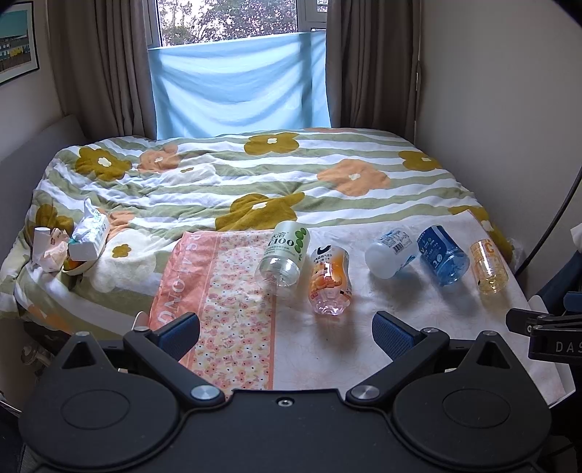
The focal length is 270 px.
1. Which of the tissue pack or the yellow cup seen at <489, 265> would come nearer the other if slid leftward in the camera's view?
The yellow cup
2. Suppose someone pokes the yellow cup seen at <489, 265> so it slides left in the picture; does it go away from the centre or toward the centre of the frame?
Toward the centre
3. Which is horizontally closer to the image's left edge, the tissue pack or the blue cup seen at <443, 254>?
The tissue pack
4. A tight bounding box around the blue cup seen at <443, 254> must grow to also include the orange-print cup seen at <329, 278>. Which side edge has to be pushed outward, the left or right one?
Left
